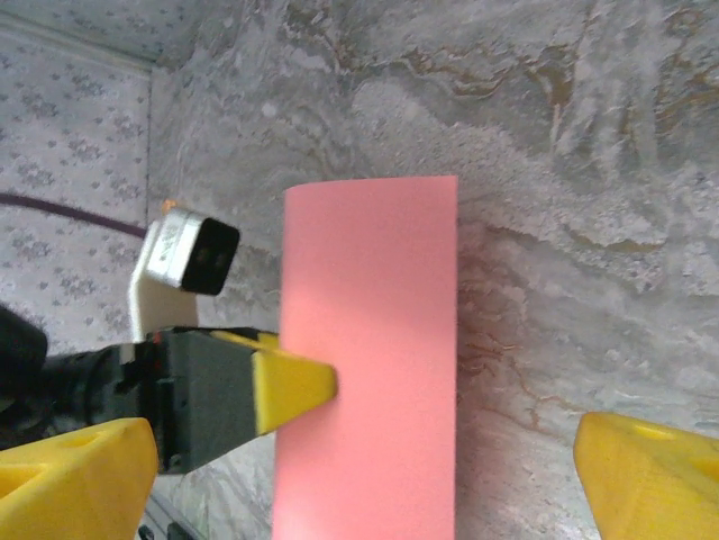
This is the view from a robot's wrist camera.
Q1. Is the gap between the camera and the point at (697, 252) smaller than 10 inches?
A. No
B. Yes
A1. B. Yes

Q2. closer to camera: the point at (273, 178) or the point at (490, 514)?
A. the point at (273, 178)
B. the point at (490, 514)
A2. B. the point at (490, 514)

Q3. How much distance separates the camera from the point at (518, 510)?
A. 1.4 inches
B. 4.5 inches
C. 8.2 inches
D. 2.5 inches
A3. C. 8.2 inches

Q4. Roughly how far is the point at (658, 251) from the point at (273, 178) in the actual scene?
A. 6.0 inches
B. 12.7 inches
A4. B. 12.7 inches

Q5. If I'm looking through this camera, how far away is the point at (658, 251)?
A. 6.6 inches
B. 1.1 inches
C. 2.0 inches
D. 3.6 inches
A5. A. 6.6 inches

